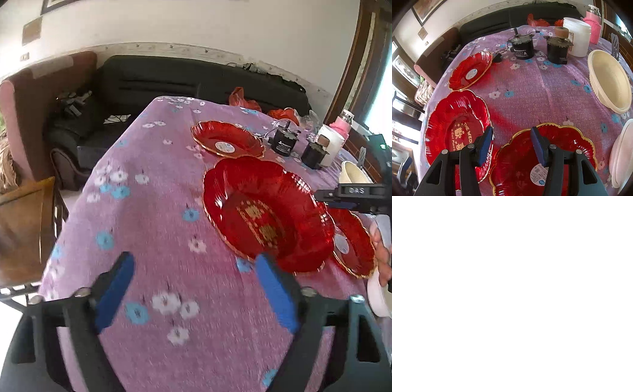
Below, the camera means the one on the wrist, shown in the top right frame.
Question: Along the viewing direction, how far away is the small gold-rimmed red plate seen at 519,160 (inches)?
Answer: 5.1

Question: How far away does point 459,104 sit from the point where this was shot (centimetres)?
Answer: 18.9

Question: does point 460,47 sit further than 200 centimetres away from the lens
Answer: No.

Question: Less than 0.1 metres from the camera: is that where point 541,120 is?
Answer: No.

